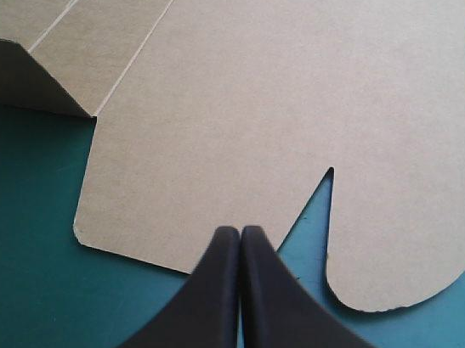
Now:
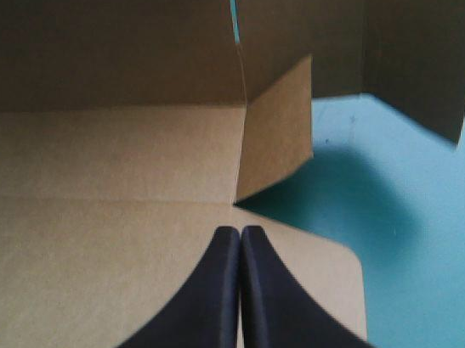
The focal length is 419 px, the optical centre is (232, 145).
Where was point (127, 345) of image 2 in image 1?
on the gripper
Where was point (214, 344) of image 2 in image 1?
on the gripper
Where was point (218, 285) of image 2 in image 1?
on the gripper
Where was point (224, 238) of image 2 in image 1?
on the gripper
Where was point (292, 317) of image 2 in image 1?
on the gripper
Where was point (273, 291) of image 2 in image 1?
on the gripper
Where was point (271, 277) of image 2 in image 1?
on the gripper
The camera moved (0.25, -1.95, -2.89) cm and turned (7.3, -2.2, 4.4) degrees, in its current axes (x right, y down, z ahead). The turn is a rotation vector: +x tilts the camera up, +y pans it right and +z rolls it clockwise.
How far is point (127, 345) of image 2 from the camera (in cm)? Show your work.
Same point in image 1: it moves with the camera, so can't triangulate
Depth ~ 6.6 cm
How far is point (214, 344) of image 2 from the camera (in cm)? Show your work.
Same point in image 1: it moves with the camera, so can't triangulate
Depth ~ 6.6 cm
